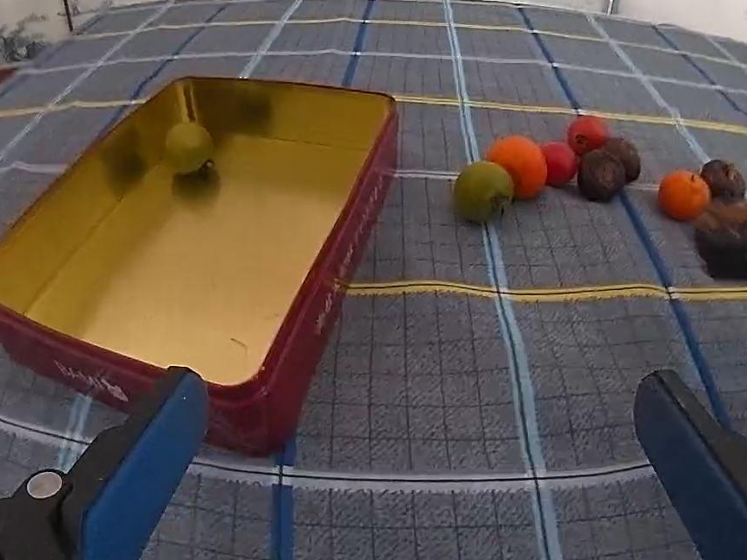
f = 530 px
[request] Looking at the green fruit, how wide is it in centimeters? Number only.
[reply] 3.9
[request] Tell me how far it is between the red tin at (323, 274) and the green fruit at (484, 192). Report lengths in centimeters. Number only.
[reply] 12.2
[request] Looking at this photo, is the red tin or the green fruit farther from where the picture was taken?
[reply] green fruit
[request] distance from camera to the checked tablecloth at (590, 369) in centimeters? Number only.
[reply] 24.1
